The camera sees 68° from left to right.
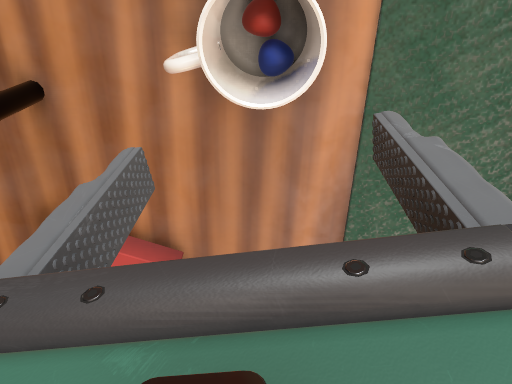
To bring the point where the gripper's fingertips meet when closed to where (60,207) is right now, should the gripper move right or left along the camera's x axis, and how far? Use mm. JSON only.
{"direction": "left", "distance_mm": 71}

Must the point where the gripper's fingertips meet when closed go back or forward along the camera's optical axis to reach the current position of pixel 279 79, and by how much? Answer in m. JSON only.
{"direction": "forward", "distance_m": 0.151}

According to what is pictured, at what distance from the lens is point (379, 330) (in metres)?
0.055

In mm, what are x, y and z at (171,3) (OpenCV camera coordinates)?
(-75, -168, 336)

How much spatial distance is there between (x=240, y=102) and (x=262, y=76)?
0.091 meters

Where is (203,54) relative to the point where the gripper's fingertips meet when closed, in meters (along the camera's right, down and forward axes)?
(-0.038, -0.078, 0.080)

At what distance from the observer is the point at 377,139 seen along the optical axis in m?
0.168

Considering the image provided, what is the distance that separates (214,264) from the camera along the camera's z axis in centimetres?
7.6

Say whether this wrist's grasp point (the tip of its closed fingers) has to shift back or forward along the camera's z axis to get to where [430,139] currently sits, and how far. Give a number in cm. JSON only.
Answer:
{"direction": "back", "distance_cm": 4.8}

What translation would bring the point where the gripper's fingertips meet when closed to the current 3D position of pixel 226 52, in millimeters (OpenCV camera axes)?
(-28, -110, 164)

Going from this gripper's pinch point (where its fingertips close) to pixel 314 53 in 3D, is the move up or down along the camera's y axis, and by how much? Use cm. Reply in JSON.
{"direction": "up", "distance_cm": 8.5}

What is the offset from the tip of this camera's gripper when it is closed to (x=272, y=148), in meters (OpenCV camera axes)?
(0.017, -0.027, 0.213)

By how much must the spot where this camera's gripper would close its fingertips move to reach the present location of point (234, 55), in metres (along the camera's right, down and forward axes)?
(-0.021, -0.107, 0.165)

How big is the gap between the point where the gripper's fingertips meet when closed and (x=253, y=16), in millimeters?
174

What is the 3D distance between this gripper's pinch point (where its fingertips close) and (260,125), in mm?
208

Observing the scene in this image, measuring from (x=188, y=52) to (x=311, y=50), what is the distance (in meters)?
0.106

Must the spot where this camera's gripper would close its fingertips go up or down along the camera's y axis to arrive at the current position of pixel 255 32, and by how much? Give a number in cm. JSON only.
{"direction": "up", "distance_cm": 11.5}

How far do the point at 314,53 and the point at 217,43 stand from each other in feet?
0.293

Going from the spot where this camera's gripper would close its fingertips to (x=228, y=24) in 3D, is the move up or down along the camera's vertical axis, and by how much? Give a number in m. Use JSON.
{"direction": "up", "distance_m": 0.131}

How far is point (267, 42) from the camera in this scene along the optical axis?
12.79 inches
